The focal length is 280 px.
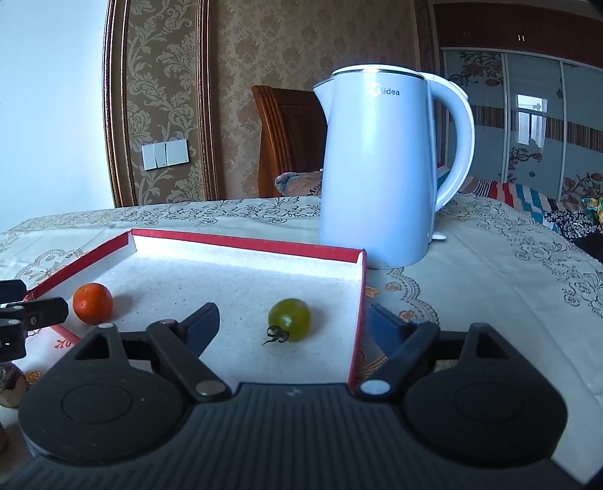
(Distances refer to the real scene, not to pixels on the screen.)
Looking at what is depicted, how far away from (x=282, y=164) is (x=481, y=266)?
979 millimetres

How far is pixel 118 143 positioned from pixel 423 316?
0.968m

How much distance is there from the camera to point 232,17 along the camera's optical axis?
932mm

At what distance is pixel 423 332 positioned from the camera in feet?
0.268

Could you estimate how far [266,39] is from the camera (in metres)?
1.084

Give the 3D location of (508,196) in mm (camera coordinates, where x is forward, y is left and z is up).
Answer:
(1370, -1353, 262)

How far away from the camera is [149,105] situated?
0.809 meters

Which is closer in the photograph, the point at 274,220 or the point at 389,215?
the point at 389,215

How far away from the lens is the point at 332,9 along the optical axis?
4.204 ft

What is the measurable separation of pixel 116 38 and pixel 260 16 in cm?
69.8

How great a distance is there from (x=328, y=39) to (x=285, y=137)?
782mm

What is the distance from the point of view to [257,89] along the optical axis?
1102mm

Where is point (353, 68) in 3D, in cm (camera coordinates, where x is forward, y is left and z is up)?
(26.5, -6.7, 18.7)

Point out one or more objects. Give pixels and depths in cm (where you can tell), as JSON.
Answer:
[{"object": "green tomato", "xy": [289, 319], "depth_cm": 19.5}, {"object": "tangerine", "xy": [93, 302], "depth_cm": 20.6}, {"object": "brownish fruit", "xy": [11, 382]}]

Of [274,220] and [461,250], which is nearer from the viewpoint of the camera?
[461,250]

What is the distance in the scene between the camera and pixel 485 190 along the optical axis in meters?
1.555

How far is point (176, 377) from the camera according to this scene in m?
0.060

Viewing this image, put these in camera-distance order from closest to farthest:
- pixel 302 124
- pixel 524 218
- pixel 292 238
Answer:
pixel 292 238 → pixel 524 218 → pixel 302 124
